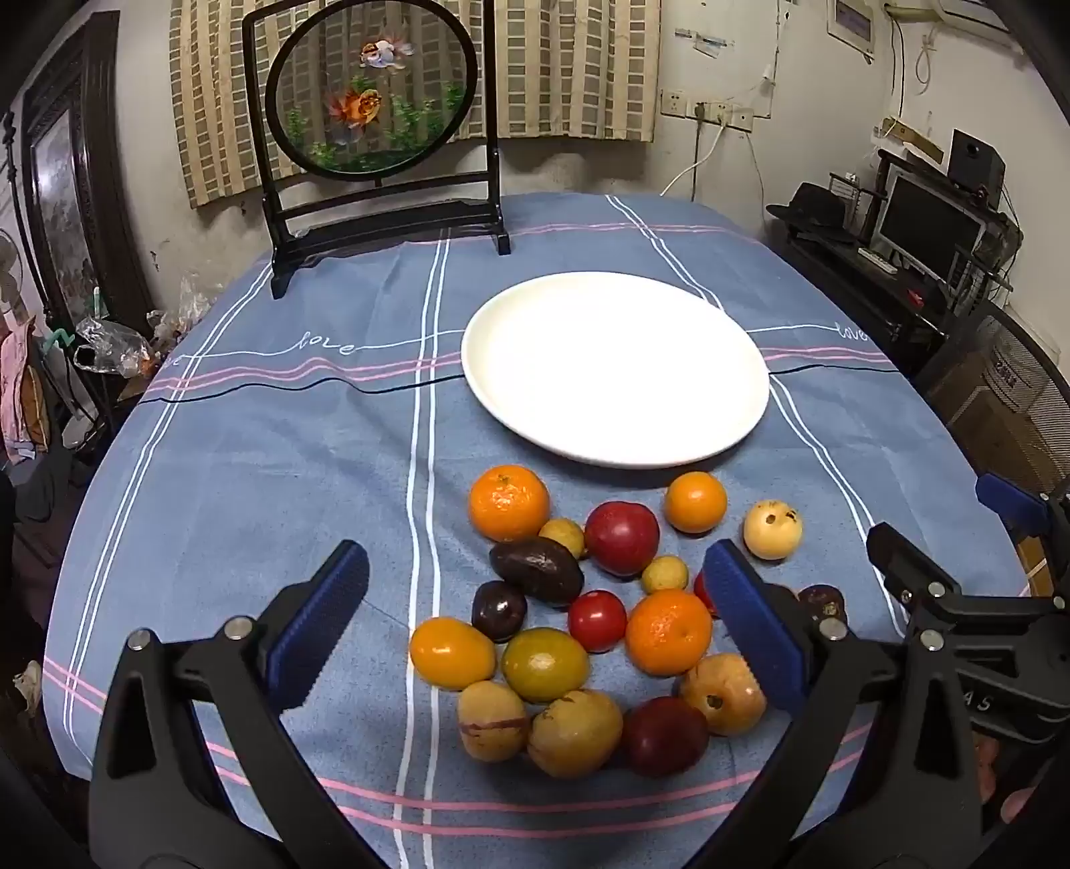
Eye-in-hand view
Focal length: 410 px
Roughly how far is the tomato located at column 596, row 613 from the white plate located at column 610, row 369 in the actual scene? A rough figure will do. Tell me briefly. About 22 cm, straight-line.
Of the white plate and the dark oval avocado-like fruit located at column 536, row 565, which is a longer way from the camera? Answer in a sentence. The more distant is the white plate.
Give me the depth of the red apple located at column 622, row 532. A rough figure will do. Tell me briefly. Somewhere near 21 cm.
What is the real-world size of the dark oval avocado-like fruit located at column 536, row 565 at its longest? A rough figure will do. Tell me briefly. 5 cm end to end.
